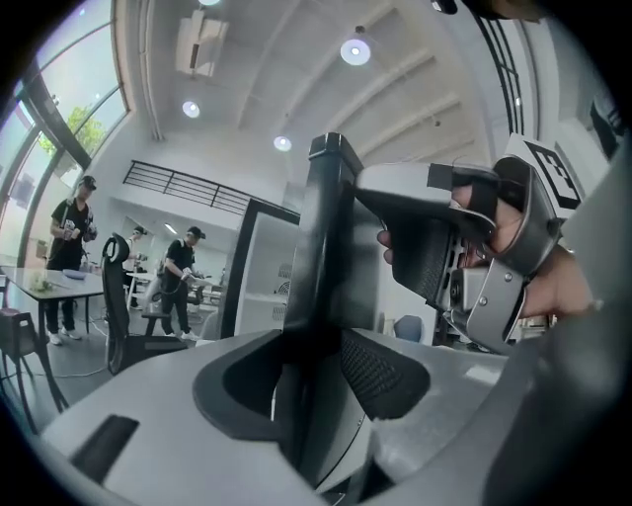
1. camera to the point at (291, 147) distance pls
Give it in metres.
5.25
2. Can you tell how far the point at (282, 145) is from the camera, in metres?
3.91
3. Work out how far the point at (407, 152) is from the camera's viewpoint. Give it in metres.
4.52
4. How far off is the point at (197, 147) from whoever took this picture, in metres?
3.51
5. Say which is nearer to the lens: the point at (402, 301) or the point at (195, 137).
point at (402, 301)
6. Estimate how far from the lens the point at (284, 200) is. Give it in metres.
5.69
